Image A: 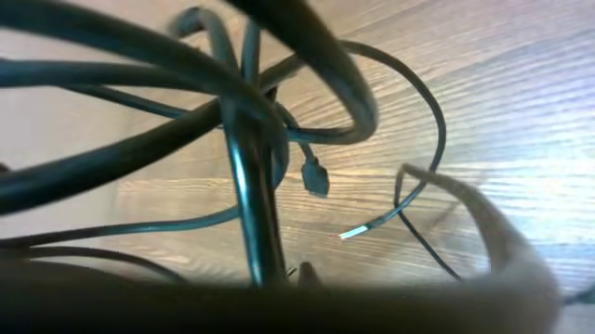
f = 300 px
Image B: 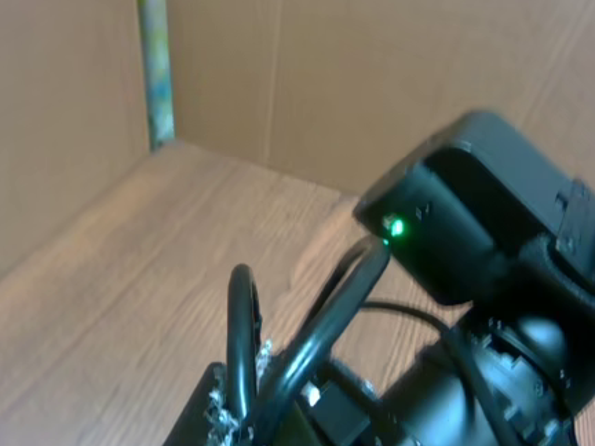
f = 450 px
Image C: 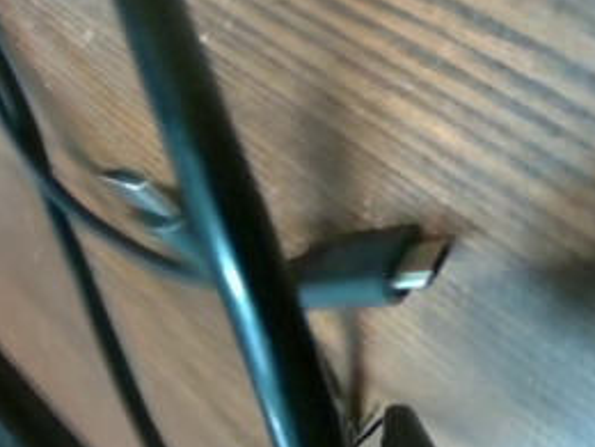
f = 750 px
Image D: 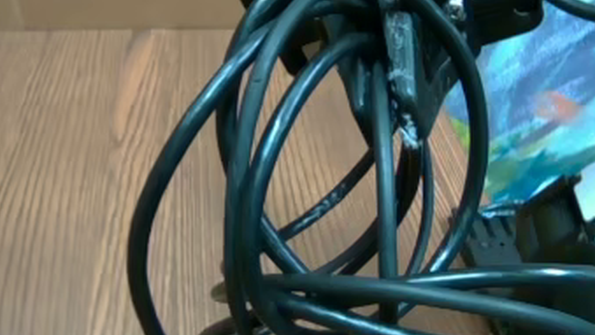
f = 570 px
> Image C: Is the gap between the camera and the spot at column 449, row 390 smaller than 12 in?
yes
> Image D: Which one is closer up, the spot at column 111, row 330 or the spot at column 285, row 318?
the spot at column 285, row 318
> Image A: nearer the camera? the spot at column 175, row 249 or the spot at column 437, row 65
the spot at column 437, row 65
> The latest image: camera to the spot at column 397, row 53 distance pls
5.7 in
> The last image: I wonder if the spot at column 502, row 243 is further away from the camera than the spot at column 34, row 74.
no
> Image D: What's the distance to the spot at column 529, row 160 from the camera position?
47.1 in
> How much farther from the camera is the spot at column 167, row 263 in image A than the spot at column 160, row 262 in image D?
3.3 in
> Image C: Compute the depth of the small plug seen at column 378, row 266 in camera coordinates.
4.6 in
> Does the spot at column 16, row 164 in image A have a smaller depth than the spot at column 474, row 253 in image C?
no
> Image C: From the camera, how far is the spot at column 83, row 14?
6.3 in
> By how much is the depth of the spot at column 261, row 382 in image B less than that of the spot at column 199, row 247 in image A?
19.3 in
